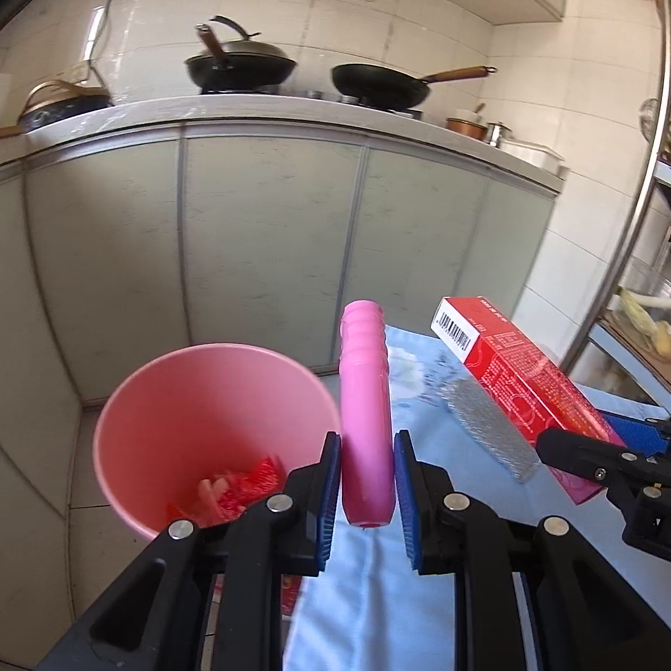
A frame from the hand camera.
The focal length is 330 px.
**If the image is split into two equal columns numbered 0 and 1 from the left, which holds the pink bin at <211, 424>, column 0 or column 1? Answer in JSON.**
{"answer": "column 0"}

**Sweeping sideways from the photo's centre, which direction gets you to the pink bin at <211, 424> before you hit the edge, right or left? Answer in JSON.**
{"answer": "left"}

